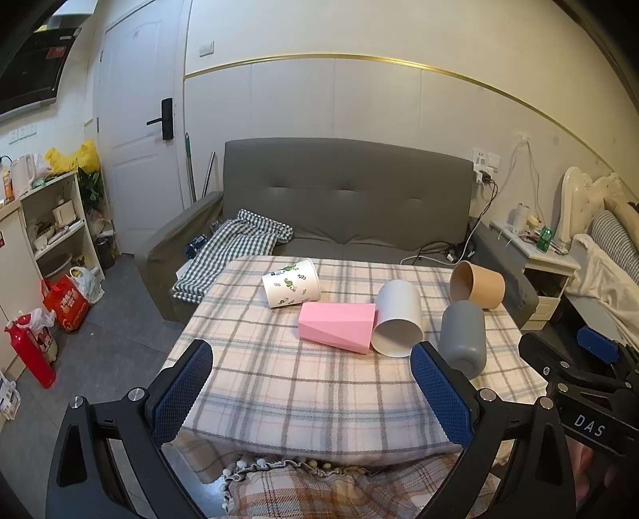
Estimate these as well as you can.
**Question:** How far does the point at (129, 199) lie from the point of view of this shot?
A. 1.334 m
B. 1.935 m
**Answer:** A

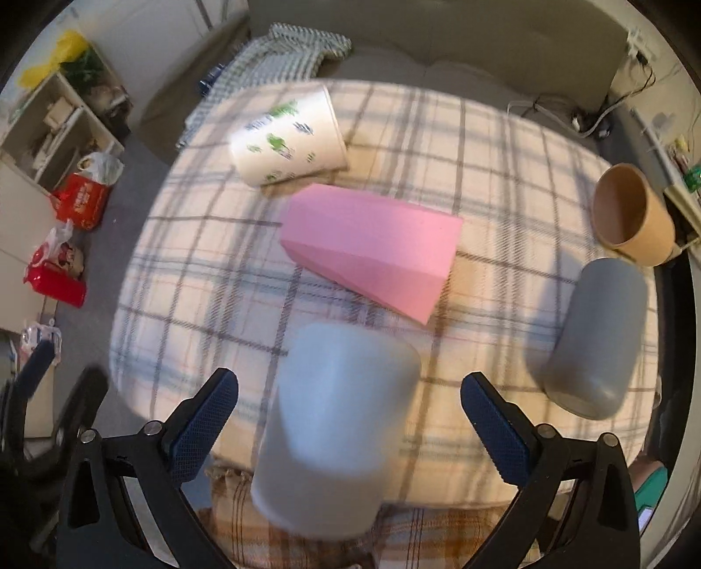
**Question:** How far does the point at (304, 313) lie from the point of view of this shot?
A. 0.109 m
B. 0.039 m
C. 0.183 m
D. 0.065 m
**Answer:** C

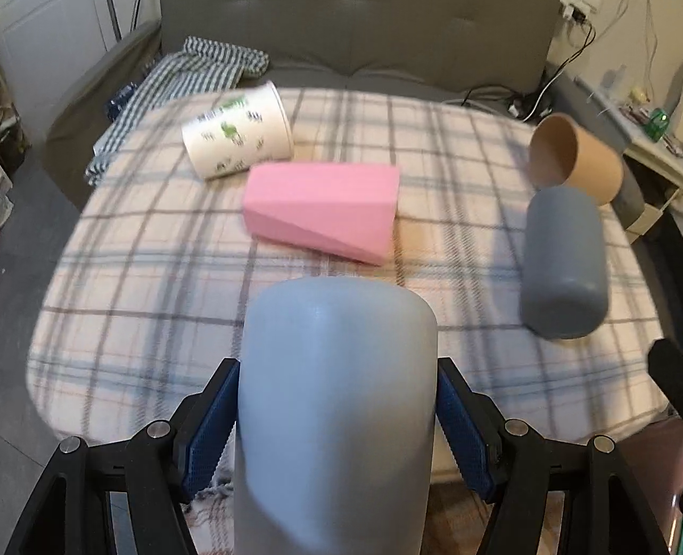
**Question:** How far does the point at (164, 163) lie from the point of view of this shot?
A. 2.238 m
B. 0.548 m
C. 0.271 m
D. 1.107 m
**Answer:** C

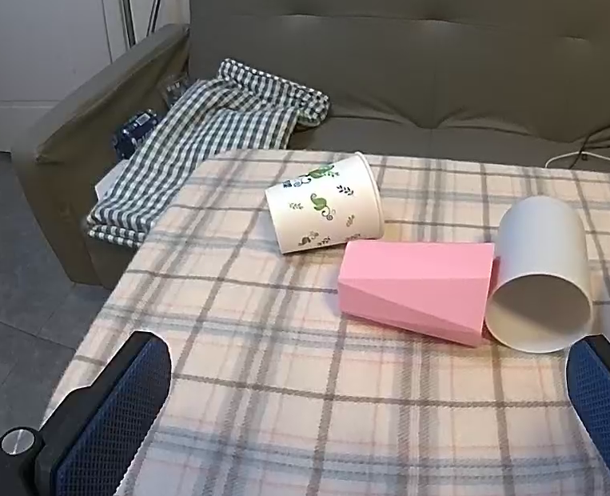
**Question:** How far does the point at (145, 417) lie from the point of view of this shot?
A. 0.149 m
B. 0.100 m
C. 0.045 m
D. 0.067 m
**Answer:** B

